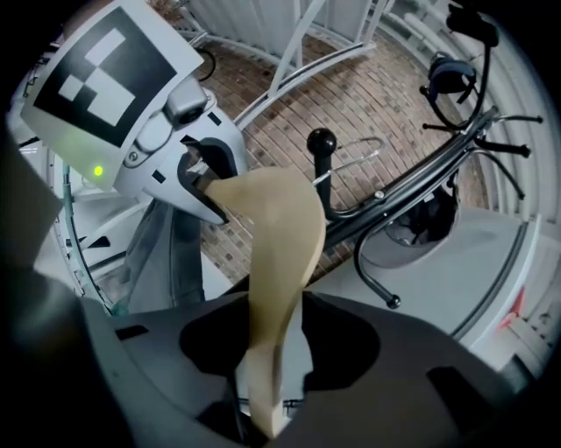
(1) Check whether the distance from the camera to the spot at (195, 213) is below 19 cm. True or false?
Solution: true
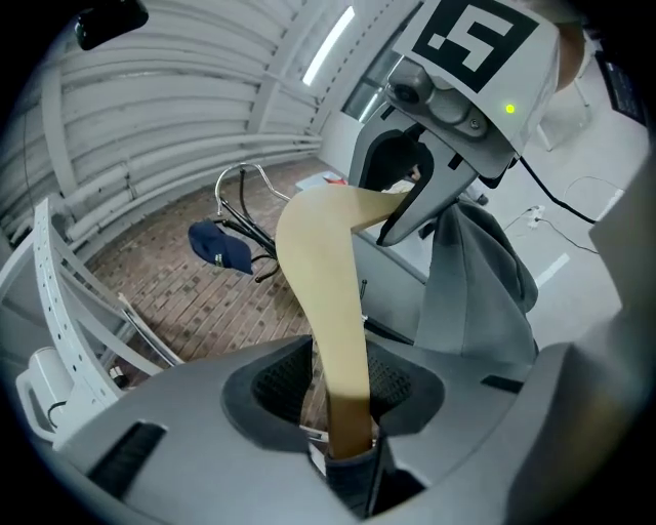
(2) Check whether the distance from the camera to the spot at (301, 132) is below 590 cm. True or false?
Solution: true
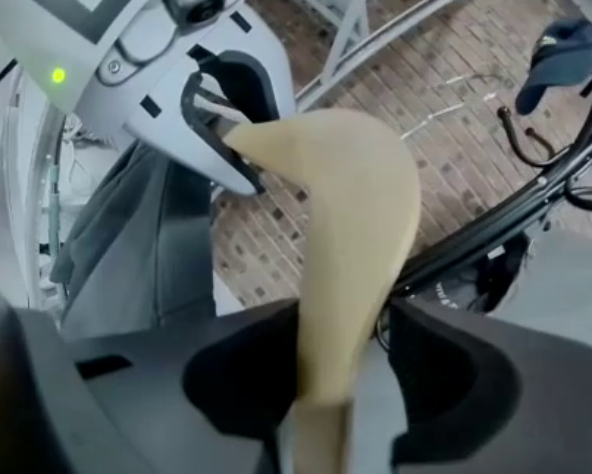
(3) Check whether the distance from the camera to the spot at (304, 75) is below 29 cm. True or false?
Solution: false
